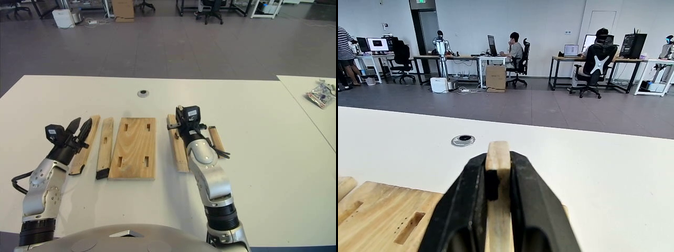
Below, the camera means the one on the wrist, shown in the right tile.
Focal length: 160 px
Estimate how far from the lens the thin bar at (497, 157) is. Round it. 0.08 m from the camera.
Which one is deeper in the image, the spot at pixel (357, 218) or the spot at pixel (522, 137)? The spot at pixel (522, 137) is further.
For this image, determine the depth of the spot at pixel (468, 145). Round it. I'd say 0.34 m.
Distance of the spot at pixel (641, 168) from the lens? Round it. 0.27 m, roughly.
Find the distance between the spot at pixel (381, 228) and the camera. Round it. 0.15 m.
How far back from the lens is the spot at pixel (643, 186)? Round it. Looks like 0.24 m.
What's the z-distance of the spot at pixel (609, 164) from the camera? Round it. Looks like 0.28 m.
